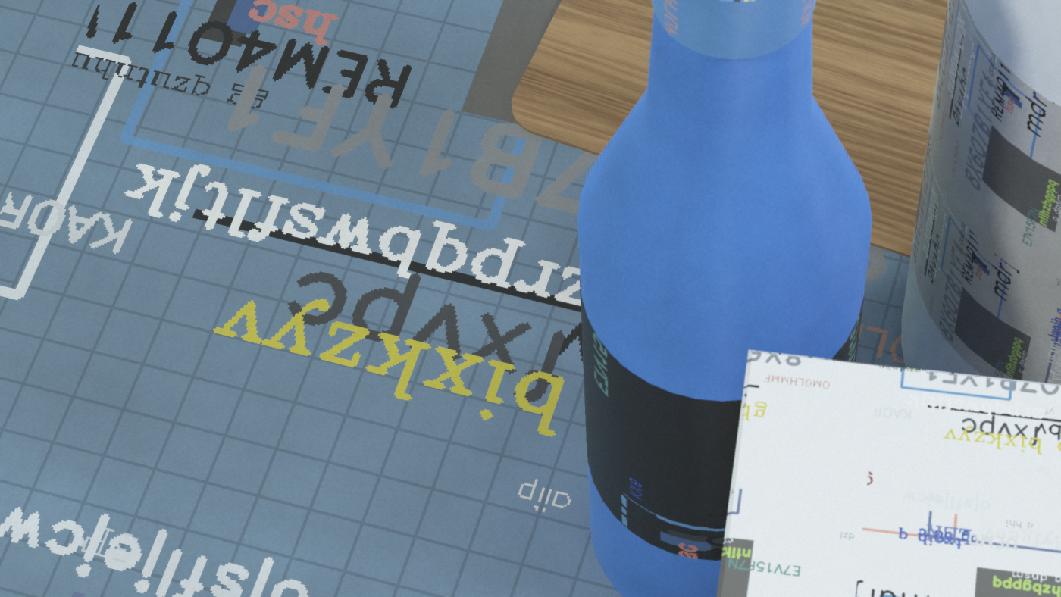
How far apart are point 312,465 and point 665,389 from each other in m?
0.151

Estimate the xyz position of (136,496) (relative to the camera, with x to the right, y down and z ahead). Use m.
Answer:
(-0.098, 0.049, 0.710)

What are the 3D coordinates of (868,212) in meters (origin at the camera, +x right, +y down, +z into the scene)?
(0.069, -0.017, 0.579)

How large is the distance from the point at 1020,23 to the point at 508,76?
0.233m

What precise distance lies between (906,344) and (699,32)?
0.226 meters

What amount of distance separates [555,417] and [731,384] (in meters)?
0.141

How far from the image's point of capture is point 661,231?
1.819 feet

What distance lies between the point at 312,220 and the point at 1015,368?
0.196 meters

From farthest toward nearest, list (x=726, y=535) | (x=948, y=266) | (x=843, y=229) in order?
(x=948, y=266), (x=843, y=229), (x=726, y=535)

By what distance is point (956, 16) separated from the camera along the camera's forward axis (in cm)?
59.6

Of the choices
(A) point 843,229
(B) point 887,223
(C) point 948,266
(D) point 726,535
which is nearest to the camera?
(D) point 726,535

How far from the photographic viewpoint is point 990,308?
64.7cm

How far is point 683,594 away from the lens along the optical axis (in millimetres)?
669

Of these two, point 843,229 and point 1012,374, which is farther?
point 1012,374

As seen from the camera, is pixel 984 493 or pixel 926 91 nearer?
pixel 984 493

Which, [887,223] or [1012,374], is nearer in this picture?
[1012,374]

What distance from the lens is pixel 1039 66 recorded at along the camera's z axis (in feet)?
1.859

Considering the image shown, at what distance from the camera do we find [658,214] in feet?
1.813

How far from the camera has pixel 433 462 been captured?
2.334ft

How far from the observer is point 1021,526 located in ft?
1.677

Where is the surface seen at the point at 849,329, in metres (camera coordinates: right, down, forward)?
(0.066, 0.006, 0.591)

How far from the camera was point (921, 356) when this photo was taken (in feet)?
2.294

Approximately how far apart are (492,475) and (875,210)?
12.5 cm
